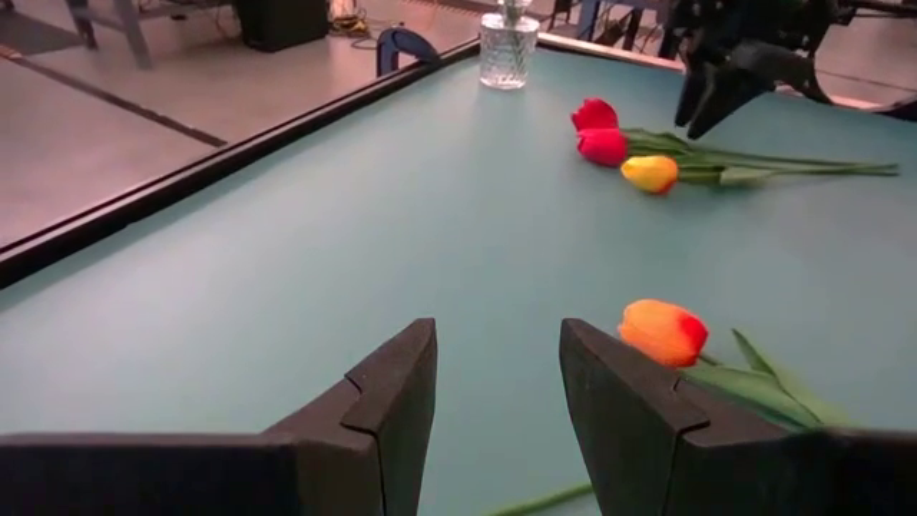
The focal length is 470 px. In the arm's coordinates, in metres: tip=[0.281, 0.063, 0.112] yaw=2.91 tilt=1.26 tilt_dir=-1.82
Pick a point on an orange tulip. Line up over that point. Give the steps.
Orange tulip: at (661, 328)
Where the gripper would land: below the picture
Offset right in the picture ≈ 0.103 m
Offset up in the picture ≈ 0.099 m
Picture right, in the arm's axes = (cos(yaw), sin(yaw)) = (cos(2.91), sin(2.91)) = (-0.973, 0.230)
Picture up, in the arm's axes = (-sin(yaw), cos(yaw)) = (-0.230, -0.973)
Move = offset right × picture right + offset up × picture up = 0.103 × (-0.973, 0.230) + 0.099 × (-0.230, -0.973) = (-0.123, -0.073) m
Goal = tip + move = (0.281, 0.063) + (-0.123, -0.073) = (0.158, -0.010) m
Distance to move = √((-0.123)² + (-0.073)²) = 0.143 m
Lined up before moving (within 0.02 m)? 0.143 ≥ 0.02, so no
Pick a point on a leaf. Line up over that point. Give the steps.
Leaf: at (750, 386)
Where the gripper would land: below the picture
Offset right in the picture ≈ 0.156 m
Offset up in the picture ≈ 0.083 m
Picture right, in the arm's axes = (cos(yaw), sin(yaw)) = (cos(2.91), sin(2.91)) = (-0.973, 0.230)
Picture up, in the arm's axes = (-sin(yaw), cos(yaw)) = (-0.230, -0.973)
Move = offset right × picture right + offset up × picture up = 0.156 × (-0.973, 0.230) + 0.083 × (-0.230, -0.973) = (-0.171, -0.045) m
Goal = tip + move = (0.281, 0.063) + (-0.171, -0.045) = (0.110, 0.018) m
Distance to move = √((-0.171)² + (-0.045)²) = 0.177 m
Lined up before moving (within 0.02 m)? 0.177 ≥ 0.02, so no
